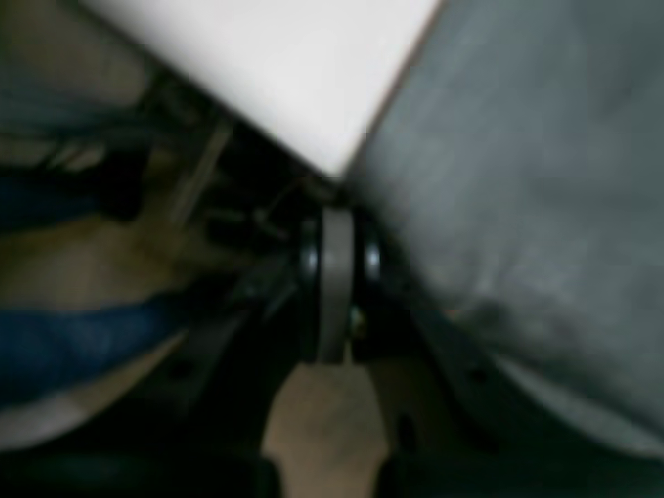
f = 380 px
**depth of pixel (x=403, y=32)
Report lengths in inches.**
The depth is 3.5 inches.

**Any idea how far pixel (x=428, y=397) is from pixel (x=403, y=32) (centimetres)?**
Straight line: 8.1 centimetres.

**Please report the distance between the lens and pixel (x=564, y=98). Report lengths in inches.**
3.5 inches or so.

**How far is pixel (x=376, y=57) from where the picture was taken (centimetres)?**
It's about 9.2 centimetres away.

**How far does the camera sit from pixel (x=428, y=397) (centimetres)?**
It's about 6.8 centimetres away.

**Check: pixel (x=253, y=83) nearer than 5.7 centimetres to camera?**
no

